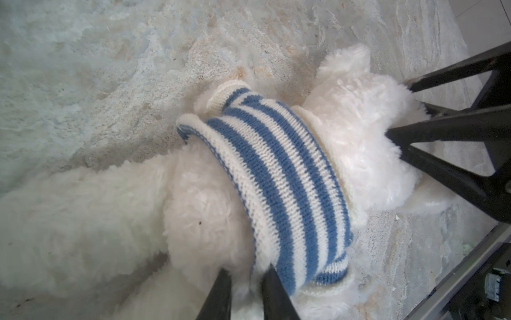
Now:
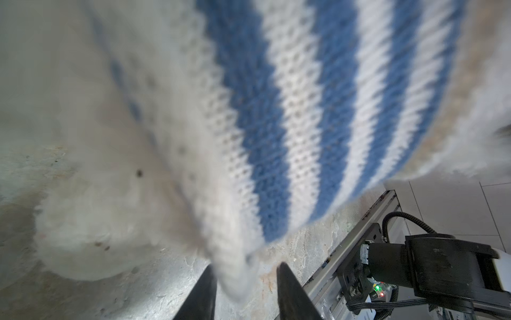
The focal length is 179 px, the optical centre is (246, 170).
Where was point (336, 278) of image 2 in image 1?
[448, 313]
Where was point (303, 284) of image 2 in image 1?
[403, 316]
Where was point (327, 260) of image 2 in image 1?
[434, 290]
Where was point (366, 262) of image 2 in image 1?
[496, 299]
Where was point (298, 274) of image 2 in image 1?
[398, 305]
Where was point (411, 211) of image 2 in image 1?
out of view
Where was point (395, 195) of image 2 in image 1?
out of view
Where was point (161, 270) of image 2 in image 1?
hidden
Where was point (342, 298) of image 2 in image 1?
out of view
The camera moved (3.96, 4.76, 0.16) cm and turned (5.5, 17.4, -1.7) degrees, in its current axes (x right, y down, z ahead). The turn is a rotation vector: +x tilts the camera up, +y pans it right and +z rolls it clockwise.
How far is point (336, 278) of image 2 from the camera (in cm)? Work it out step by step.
Same point in image 1: (448, 313)
Lens distortion: small, but non-square pixels can throw off triangulation
Depth by eye ~ 28.9 cm
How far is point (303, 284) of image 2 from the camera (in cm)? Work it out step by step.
Same point in image 1: (403, 316)
Lens distortion: small, but non-square pixels can throw off triangulation
Depth by eye ~ 24.9 cm
